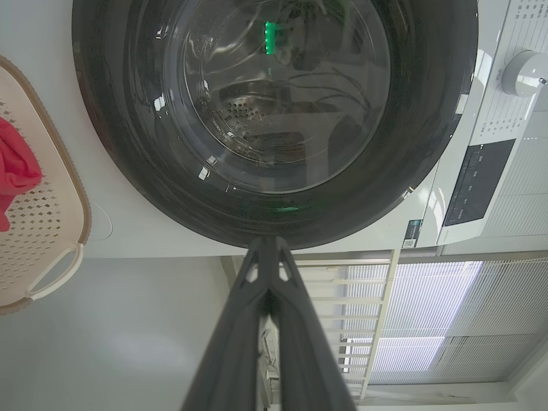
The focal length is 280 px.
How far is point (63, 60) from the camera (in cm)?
36.1
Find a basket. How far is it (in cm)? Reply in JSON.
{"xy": [48, 213], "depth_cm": 44.2}
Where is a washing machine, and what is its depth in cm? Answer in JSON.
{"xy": [271, 117], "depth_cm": 42.0}
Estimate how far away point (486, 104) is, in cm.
37.2
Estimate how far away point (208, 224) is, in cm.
44.5
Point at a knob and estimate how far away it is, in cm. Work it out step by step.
Position in the image: (527, 70)
Endpoints: (521, 96), (532, 51)
Size in the image = √((532 − 521)² + (96 − 51)²) = 46 px
Physical size ≈ 5.5 cm
Distance from the camera = focal length × physical size ÷ size in the image = 280 × 5.5 ÷ 46 = 33.5 cm
